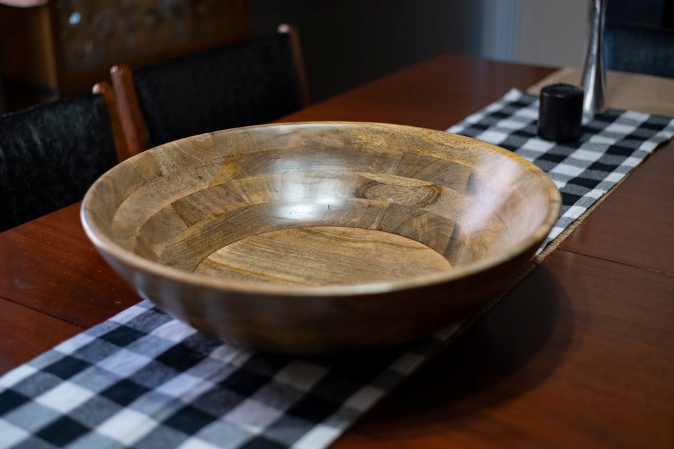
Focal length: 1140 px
Could you estimate how far the bowl rim is from the camera in inches? Leave out the unit.
34.0

Could you estimate how far the spot at pixel (505, 370) is from the camera in inches? Leave out the unit.
38.8

Could you estimate how far the bowl base is from the camera in inches? Leave out the unit.
43.4

Could you estimate how far the spot at pixel (36, 141) is from the camera in inches? Leave out the unit.
56.1

Could you estimate how far the spot at pixel (642, 339) is from the camera in inches? Leave out the unit.
40.6

